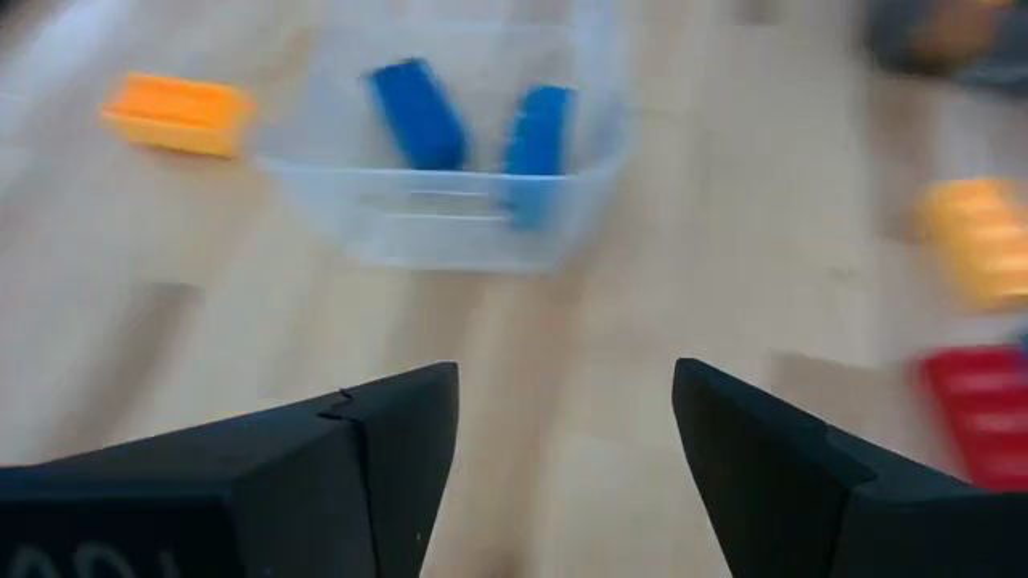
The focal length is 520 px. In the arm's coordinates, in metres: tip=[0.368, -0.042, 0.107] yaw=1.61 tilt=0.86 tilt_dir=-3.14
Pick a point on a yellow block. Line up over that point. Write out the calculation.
Yellow block: pixel (972, 223)
Where the gripper would land: (533, 482)
Error right in the image ≈ 0.211 m
Error up in the image ≈ 0.114 m
Image right, in the arm's axes = (cos(yaw), sin(yaw)) = (cos(1.61), sin(1.61)) = (-0.039, 0.999)
Image up, in the arm's axes = (-sin(yaw), cos(yaw)) = (-0.999, -0.039)
Move = error right × image right + error up × image up = 0.211 × (-0.039, 0.999) + 0.114 × (-0.999, -0.039) = (-0.122, 0.206) m
Target = tip + move = (0.368, -0.042) + (-0.122, 0.206) = (0.246, 0.164) m
Length of the move = √((-0.122)² + 0.206²) = 0.239 m
Lined up before the move (within 0.02 m)? 0.239 ≥ 0.02, so no
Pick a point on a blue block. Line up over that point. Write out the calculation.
Blue block: pixel (423, 119)
Where the gripper would land: (533, 482)
Error right in the image ≈ -0.056 m
Error up in the image ≈ 0.172 m
Image right, in the arm's axes = (cos(yaw), sin(yaw)) = (cos(1.61), sin(1.61)) = (-0.039, 0.999)
Image up, in the arm's axes = (-sin(yaw), cos(yaw)) = (-0.999, -0.039)
Move = error right × image right + error up × image up = -0.056 × (-0.039, 0.999) + 0.172 × (-0.999, -0.039) = (-0.170, -0.063) m
Target = tip + move = (0.368, -0.042) + (-0.170, -0.063) = (0.198, -0.105) m
Length of the move = √((-0.170)² + (-0.063)²) = 0.181 m
Lined up before the move (within 0.02 m)? 0.181 ≥ 0.02, so no
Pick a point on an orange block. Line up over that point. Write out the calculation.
Orange block: pixel (183, 114)
Where the gripper would land: (533, 482)
Error right in the image ≈ -0.184 m
Error up in the image ≈ 0.179 m
Image right, in the arm's axes = (cos(yaw), sin(yaw)) = (cos(1.61), sin(1.61)) = (-0.039, 0.999)
Image up, in the arm's axes = (-sin(yaw), cos(yaw)) = (-0.999, -0.039)
Move = error right × image right + error up × image up = -0.184 × (-0.039, 0.999) + 0.179 × (-0.999, -0.039) = (-0.172, -0.191) m
Target = tip + move = (0.368, -0.042) + (-0.172, -0.191) = (0.196, -0.233) m
Length of the move = √((-0.172)² + (-0.191)²) = 0.257 m
Lined up before the move (within 0.02 m)? 0.257 ≥ 0.02, so no
